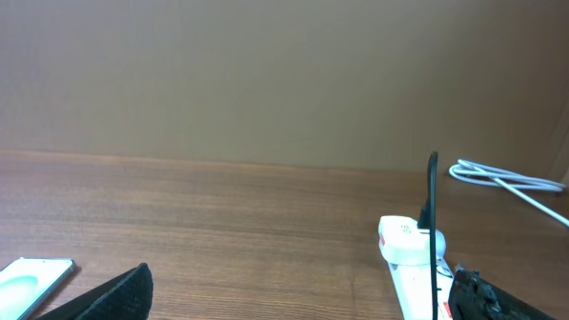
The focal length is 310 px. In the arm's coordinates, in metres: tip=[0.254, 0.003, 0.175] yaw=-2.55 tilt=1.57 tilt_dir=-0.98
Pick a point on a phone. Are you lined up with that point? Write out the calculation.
Phone: at (32, 276)
Where the gripper would land, going straight down: below the picture
Gap right in the picture ≈ -0.275 m
Gap up in the picture ≈ 0.173 m
Picture right, in the arm's axes = (cos(yaw), sin(yaw)) = (cos(-2.55), sin(-2.55)) = (-0.830, -0.558)
Picture up, in the arm's axes = (-sin(yaw), cos(yaw)) = (0.558, -0.830)
Move = gap right × picture right + gap up × picture up = -0.275 × (-0.830, -0.558) + 0.173 × (0.558, -0.830) = (0.325, 0.010) m
Target = tip + move = (0.254, 0.003) + (0.325, 0.010) = (0.579, 0.013) m
Length of the move = √(0.325² + 0.010²) = 0.325 m
Lined up (within 0.02 m)? 0.325 ≥ 0.02, so no
